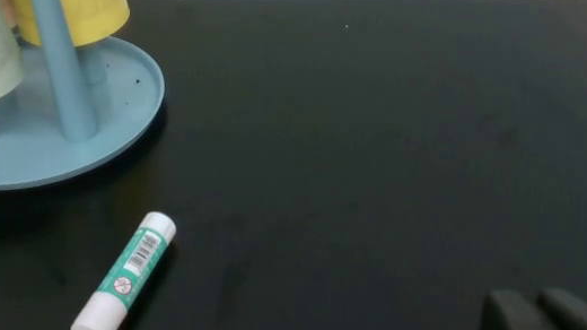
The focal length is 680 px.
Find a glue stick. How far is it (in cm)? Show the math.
Position in the image: (94, 328)
Endpoints: (109, 271), (139, 289)
Apparent size = sqrt((139 - 109)**2 + (289 - 271)**2) = 35 px
Physical size ~ 1.8 cm
Distance from the camera = focal length * physical size / apparent size = 680 * 1.8 / 35 = 35.0 cm
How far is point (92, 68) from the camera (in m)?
0.495
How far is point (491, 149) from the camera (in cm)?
45.3
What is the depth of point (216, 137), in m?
0.465
